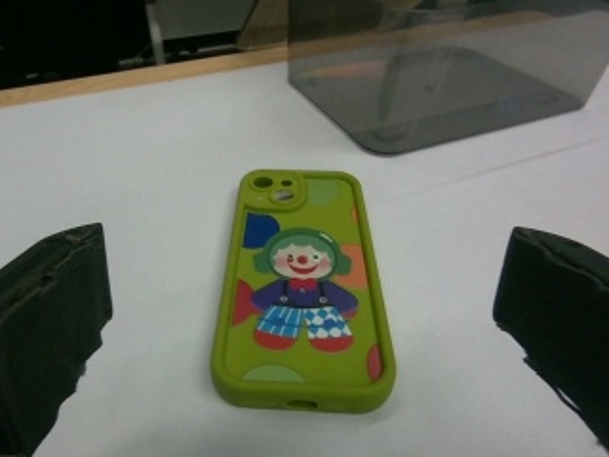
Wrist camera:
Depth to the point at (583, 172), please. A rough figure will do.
31cm

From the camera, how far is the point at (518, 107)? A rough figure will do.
34cm

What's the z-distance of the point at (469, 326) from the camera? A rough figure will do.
20cm

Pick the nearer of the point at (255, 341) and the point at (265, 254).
the point at (255, 341)

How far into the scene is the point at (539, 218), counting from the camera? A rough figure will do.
27cm

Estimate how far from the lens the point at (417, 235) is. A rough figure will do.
25cm

